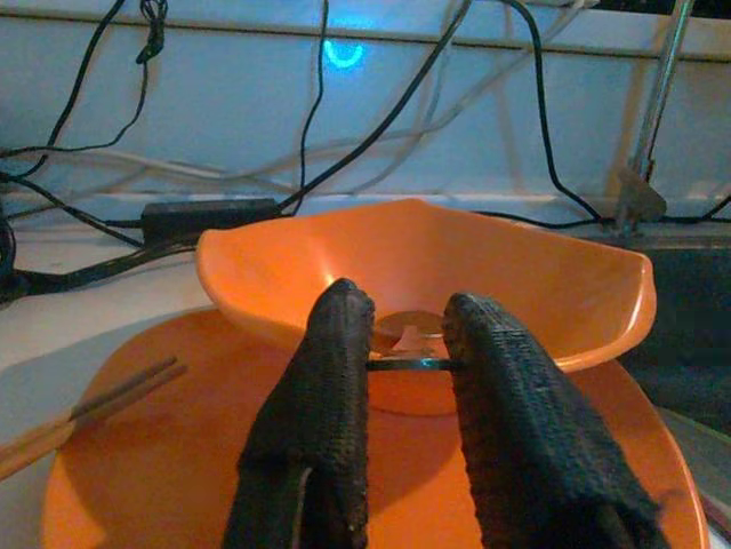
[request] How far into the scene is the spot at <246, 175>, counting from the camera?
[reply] 0.495 meters
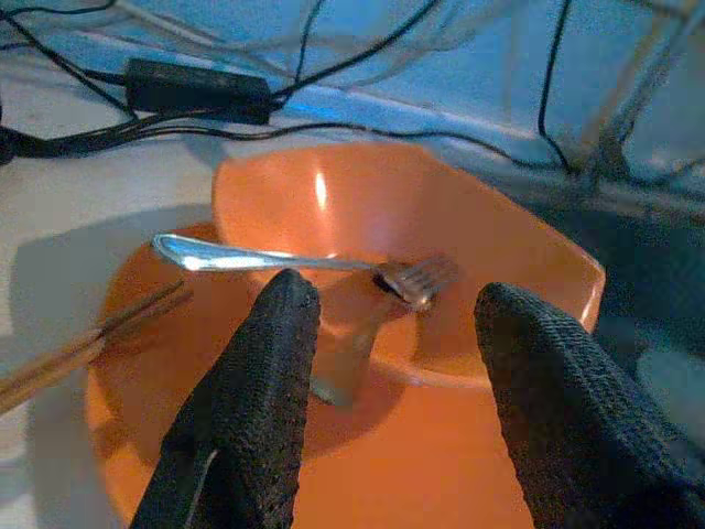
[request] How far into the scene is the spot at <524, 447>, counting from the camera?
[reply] 0.075 meters
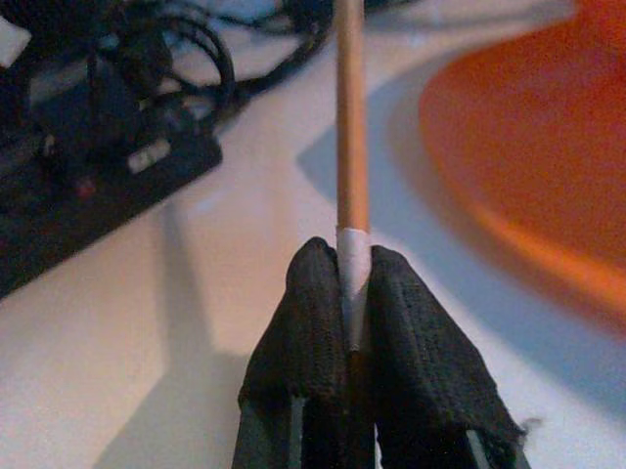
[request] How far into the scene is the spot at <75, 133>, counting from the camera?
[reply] 0.188 meters
